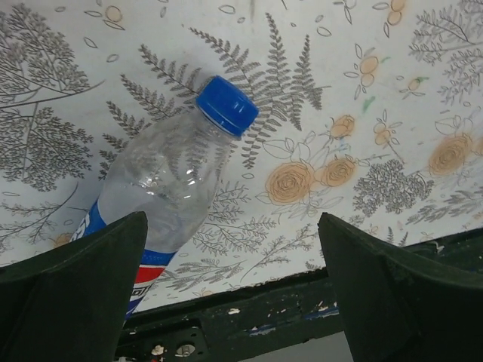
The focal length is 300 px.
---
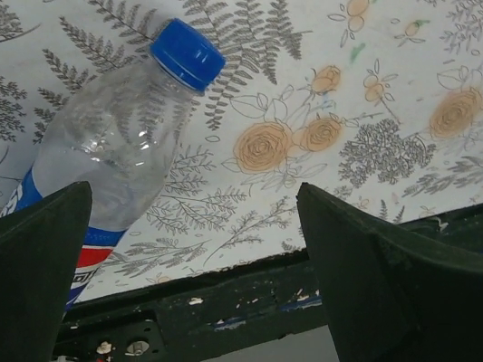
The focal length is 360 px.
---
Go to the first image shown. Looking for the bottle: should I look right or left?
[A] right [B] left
B

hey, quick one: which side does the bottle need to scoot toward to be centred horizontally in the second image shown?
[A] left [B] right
B

